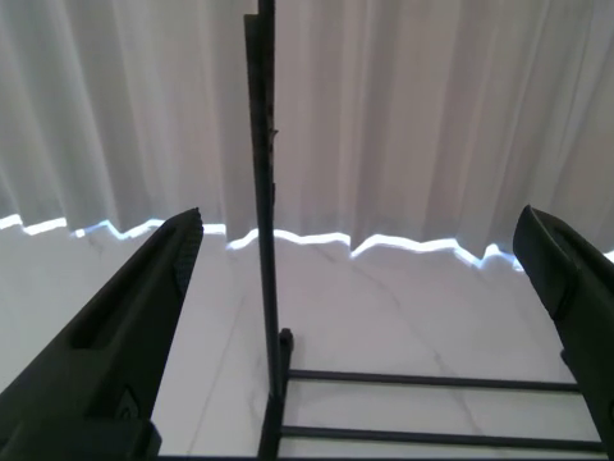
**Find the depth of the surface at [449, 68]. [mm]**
1127 mm

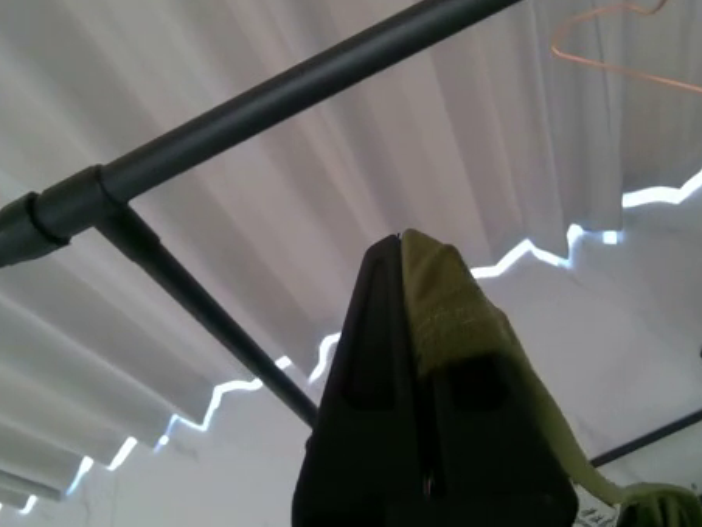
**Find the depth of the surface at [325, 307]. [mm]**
1462 mm

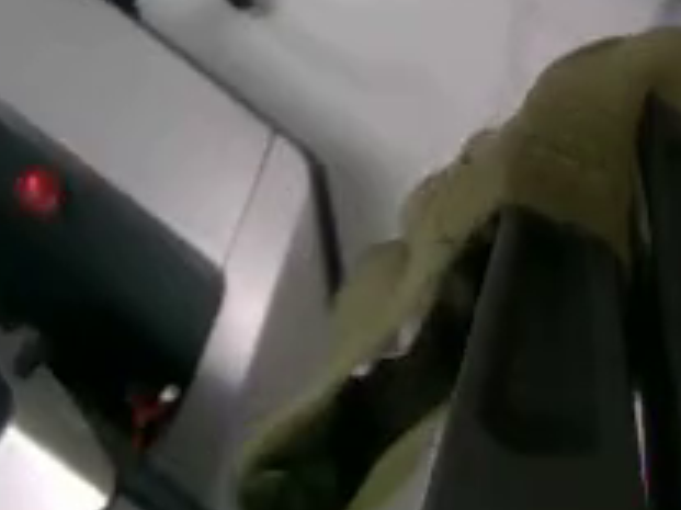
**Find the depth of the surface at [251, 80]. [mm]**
952 mm

